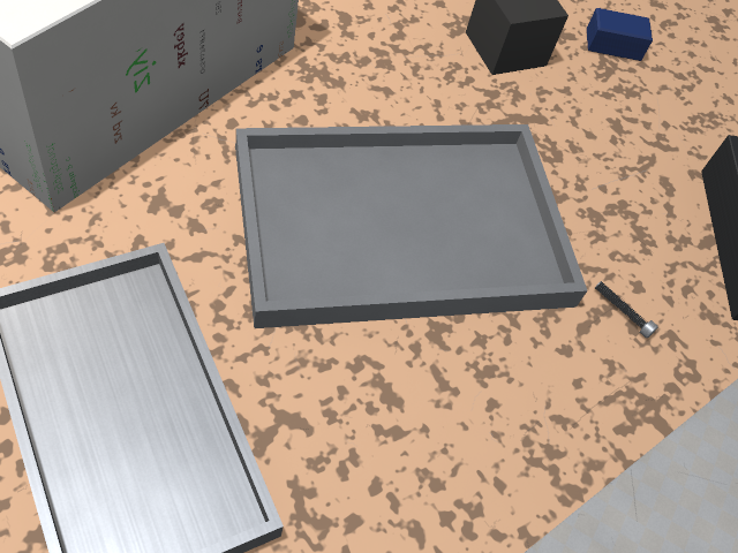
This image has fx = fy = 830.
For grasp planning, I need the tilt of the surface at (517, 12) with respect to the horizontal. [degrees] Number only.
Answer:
0
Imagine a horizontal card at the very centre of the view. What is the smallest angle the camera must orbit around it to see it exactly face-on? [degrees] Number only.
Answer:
35
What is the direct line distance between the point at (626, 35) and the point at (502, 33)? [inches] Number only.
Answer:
3
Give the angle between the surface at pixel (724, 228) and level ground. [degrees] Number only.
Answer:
90
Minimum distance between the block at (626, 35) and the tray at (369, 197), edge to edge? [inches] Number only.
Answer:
4
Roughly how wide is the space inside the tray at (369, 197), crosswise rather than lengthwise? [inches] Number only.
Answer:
4
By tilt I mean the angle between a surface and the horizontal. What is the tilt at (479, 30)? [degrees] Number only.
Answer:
90
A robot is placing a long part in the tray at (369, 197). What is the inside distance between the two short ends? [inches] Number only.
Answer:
5
